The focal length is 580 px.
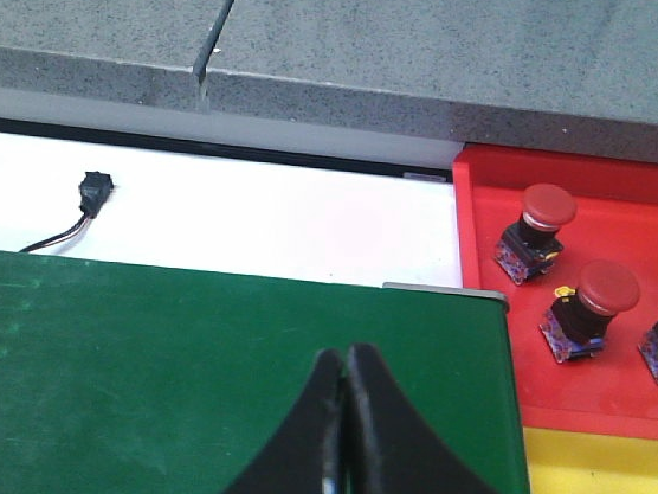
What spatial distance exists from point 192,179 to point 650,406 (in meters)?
0.40

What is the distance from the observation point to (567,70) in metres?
0.48

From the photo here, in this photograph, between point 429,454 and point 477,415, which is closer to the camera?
point 429,454

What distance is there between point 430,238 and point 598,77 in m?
0.19

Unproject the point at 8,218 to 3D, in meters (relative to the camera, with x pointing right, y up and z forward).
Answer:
(-0.254, 0.023, 0.472)

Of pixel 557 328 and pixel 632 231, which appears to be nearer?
pixel 557 328

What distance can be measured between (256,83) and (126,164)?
0.486 ft

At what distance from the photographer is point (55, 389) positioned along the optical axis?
1.021ft

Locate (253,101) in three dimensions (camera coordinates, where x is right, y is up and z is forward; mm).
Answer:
(-61, 118, 471)

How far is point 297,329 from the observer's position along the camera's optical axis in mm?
339

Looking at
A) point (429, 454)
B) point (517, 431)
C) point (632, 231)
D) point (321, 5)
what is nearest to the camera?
point (429, 454)

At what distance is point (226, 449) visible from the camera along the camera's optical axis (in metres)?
0.29

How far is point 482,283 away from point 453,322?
112 millimetres

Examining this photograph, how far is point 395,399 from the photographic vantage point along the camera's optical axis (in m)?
0.09

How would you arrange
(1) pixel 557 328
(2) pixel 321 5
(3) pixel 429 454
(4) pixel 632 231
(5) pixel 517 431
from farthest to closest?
(2) pixel 321 5, (4) pixel 632 231, (1) pixel 557 328, (5) pixel 517 431, (3) pixel 429 454

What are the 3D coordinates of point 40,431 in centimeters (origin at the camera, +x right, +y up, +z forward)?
(-14.3, -9.2, 29.7)

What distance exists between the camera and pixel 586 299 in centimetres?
36.0

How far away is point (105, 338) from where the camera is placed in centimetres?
33.1

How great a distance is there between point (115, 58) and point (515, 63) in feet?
1.07

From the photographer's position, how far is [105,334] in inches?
13.06

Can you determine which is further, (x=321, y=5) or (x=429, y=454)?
(x=321, y=5)

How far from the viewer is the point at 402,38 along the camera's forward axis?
502 millimetres

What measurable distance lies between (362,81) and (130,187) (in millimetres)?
217
